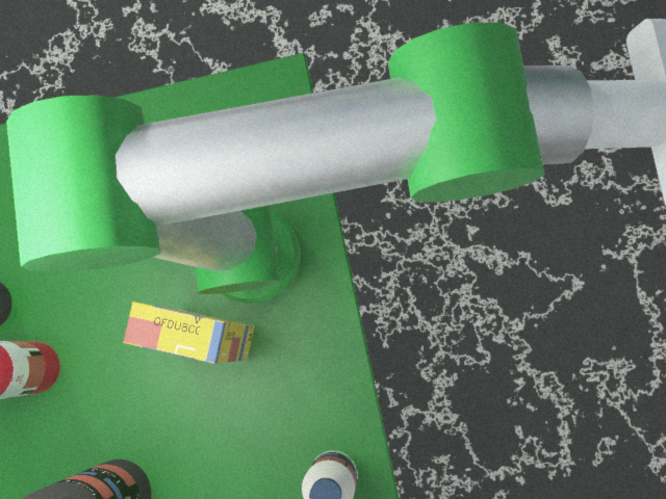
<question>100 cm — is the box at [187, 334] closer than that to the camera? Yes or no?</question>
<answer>Yes.</answer>
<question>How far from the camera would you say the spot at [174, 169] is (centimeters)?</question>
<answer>44.4</answer>
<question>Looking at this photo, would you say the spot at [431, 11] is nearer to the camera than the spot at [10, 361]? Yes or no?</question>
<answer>No.</answer>
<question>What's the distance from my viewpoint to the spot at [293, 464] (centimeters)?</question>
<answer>85.7</answer>
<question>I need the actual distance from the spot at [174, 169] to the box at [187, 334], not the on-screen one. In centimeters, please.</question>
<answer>29.9</answer>
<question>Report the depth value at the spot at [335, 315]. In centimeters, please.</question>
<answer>87.4</answer>
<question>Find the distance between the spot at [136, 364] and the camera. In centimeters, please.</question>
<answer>88.2</answer>
